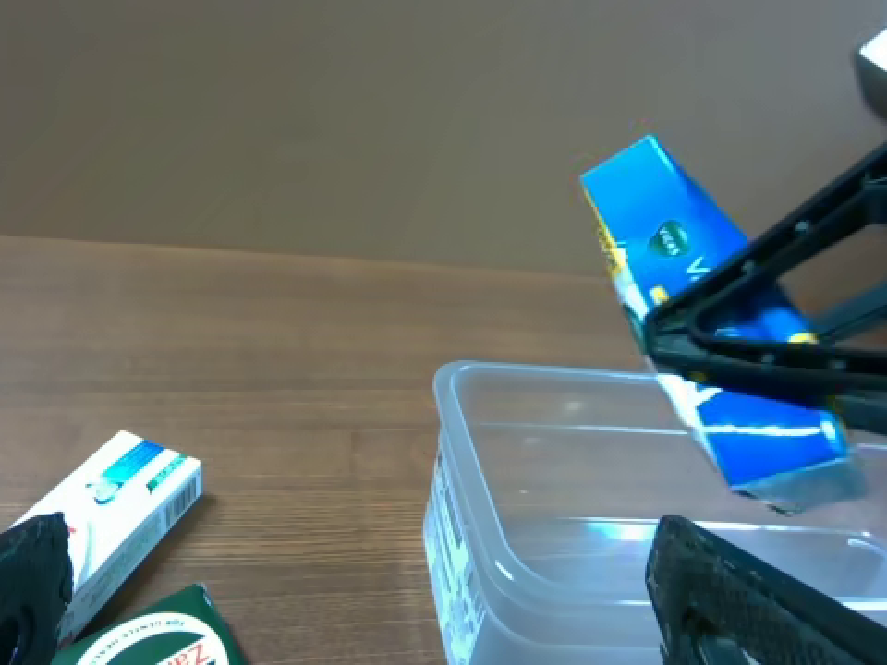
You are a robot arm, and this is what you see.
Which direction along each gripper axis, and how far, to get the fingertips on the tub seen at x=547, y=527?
10.2 centimetres right / 17.1 centimetres down / 18.1 centimetres forward
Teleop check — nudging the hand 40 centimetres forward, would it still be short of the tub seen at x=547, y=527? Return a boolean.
false
